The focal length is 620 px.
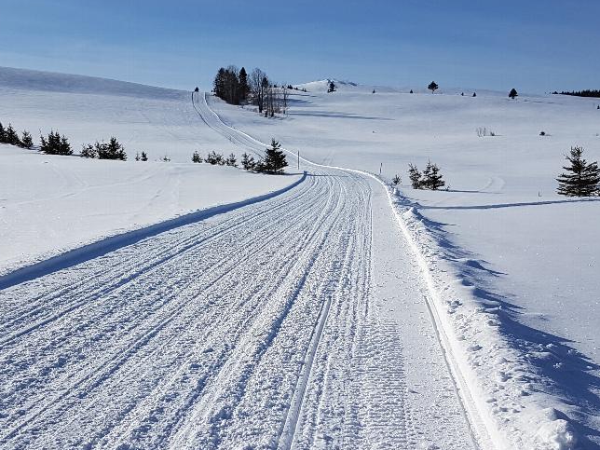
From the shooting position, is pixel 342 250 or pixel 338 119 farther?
pixel 338 119

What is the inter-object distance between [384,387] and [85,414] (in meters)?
2.02

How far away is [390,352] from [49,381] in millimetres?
2627

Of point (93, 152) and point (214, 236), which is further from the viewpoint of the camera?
point (93, 152)

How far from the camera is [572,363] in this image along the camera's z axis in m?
4.76

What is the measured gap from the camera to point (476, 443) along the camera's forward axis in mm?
3574

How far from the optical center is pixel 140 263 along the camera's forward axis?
799 cm

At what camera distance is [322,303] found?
21.1ft

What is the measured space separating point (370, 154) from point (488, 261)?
37691 mm

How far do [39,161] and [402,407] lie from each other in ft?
75.0

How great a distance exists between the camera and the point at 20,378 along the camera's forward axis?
4.12 metres

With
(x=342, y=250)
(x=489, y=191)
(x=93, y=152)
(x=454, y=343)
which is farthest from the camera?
(x=93, y=152)

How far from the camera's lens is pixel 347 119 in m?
74.4

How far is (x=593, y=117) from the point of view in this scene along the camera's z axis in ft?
232

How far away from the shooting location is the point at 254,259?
8.58m

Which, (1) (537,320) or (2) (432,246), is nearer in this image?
(1) (537,320)

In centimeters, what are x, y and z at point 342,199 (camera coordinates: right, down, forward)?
(118, -69, 1787)

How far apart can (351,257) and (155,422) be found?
222 inches

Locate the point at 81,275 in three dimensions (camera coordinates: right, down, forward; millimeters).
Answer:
(-2594, 598, 7175)

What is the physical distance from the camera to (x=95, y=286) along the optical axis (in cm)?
670

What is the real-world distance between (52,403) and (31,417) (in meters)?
0.21

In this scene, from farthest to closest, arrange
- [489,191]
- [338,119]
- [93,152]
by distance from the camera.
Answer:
[338,119] > [93,152] > [489,191]

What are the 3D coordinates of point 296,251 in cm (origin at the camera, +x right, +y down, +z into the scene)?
(-6, 40, 934)
